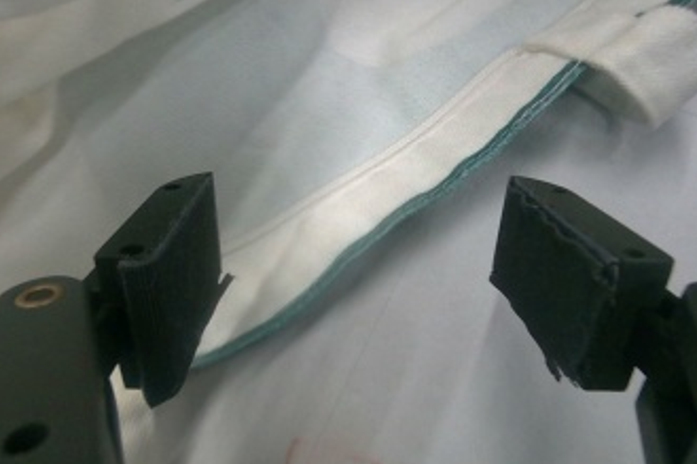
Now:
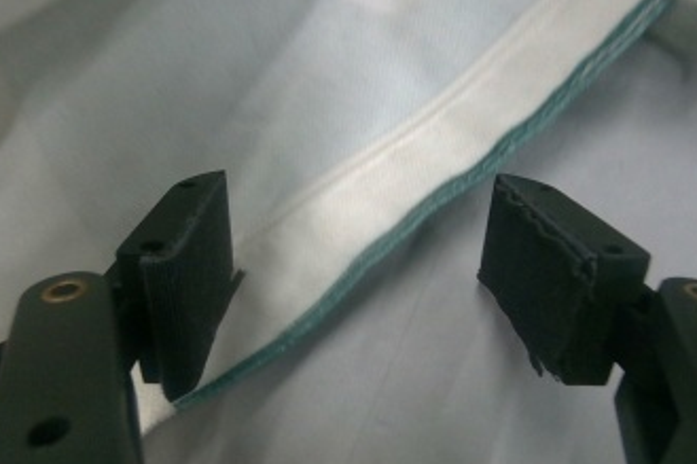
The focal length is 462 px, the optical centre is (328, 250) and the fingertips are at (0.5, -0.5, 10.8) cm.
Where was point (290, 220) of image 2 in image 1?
[286, 226]
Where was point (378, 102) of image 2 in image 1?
[363, 136]
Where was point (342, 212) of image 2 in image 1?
[330, 220]
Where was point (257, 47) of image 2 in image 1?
[267, 89]
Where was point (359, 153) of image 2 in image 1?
[346, 174]
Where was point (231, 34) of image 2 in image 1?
[244, 77]
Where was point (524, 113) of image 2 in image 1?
[477, 146]
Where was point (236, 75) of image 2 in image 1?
[248, 110]
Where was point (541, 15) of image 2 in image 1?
[492, 74]
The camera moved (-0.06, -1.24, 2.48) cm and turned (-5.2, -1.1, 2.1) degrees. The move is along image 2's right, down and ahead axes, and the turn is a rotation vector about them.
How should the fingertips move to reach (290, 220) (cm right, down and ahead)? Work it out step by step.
In image 1: (286, 226)
Lens distortion: small
Corrected for the turn = (286, 226) rotated by (5.2, 1.1, -2.1) degrees = (293, 185)
Shift in y = 185 − 220 = -35 px
Pixels from centre = 185 − 250 = -65 px
Depth = (focal length × move down − pixels from centre × move ahead) / shift = (462 × (-1.24) − (-65) × 2.48) / (-35) = (-572.88 − (-161.2)) / (-35) = -411.68 / (-35) = 11.8 cm
Right of the camera = (x − centre x) × depth / focal length = (290 − 328) × 11.8 / 462 = -1.0 cm
Down from the camera = (y − centre y) × depth / focal length = (220 − 250) × 11.8 / 462 = -0.8 cm
From the fingertips = (right, down, depth) − fingertips = (-1.0, -0.8, 11.8) − (0.5, -0.5, 10.8) = (-1.5, -0.3, 1.0) cm
Between the fingers? maybe
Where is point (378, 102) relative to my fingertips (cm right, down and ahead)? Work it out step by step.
In image 1: (363, 136)
Lens distortion: small
Corrected for the turn = (363, 136) rotated by (5.2, 1.1, -2.1) degrees = (368, 89)
Shift in y = 89 − 102 = -13 px
Pixels from centre = 89 − 250 = -161 px
Depth = (focal length × move down − pixels from centre × move ahead) / shift = (462 × (-1.24) − (-161) × 2.48) / (-13) = (-572.88 − (-399.28)) / (-13) = -173.6 / (-13) = 13.4 cm
Right of the camera = (x − centre x) × depth / focal length = (378 − 328) × 13.4 / 462 = 1.5 cm
Down from the camera = (y − centre y) × depth / focal length = (102 − 250) × 13.4 / 462 = -4.3 cm
From the fingertips = (right, down, depth) − fingertips = (1.5, -4.3, 13.4) − (0.5, -0.5, 10.8) = (1.0, -3.8, 2.6) cm
Between the fingers? no
